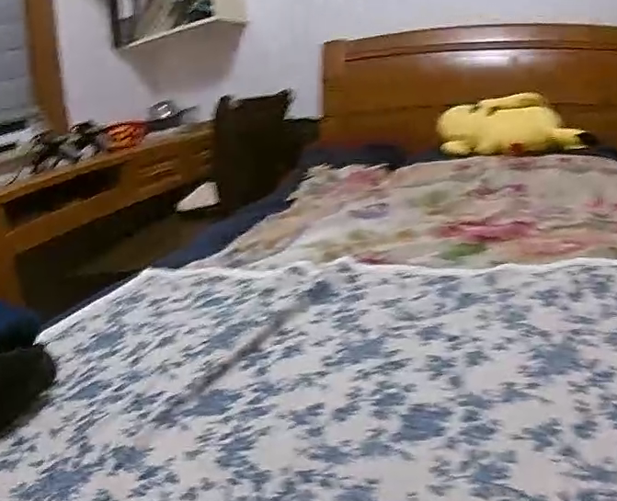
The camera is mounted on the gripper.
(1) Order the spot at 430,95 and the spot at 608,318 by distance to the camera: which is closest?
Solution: spot at 608,318
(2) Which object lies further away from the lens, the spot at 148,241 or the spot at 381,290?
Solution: spot at 148,241
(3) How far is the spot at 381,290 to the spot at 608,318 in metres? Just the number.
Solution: 0.33
